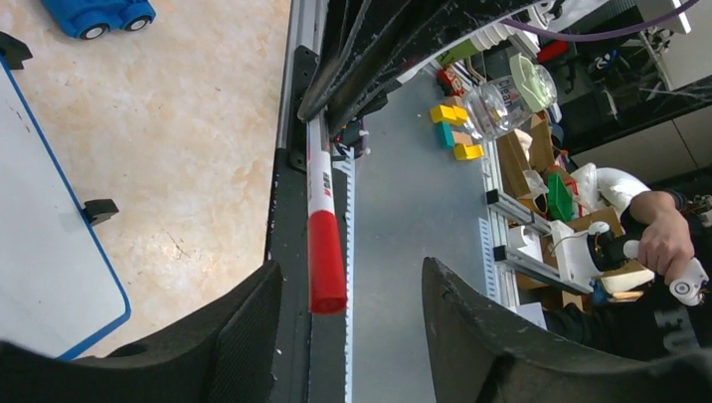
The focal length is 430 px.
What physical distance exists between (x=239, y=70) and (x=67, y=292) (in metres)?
0.320

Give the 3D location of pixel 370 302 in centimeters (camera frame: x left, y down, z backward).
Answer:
(-1.9, 13.2, -56.3)

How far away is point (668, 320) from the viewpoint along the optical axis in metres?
1.005

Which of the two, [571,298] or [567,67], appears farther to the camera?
[567,67]

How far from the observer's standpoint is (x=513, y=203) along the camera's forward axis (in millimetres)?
933

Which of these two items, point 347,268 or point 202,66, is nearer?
point 202,66

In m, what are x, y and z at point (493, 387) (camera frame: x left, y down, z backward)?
(-0.022, 0.030, -0.068)

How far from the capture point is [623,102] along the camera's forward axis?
13.915ft

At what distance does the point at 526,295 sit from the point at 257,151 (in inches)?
27.09

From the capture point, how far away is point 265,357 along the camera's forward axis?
10.7cm

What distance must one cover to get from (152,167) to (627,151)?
4.830 m

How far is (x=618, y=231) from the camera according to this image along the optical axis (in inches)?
39.76

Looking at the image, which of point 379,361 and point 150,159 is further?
point 379,361

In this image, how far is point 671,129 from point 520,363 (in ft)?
16.383

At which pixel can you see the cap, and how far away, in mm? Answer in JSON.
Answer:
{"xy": [326, 264], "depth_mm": 140}

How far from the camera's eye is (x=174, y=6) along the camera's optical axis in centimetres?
49.4

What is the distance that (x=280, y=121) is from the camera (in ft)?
1.832

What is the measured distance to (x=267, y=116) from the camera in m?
0.544
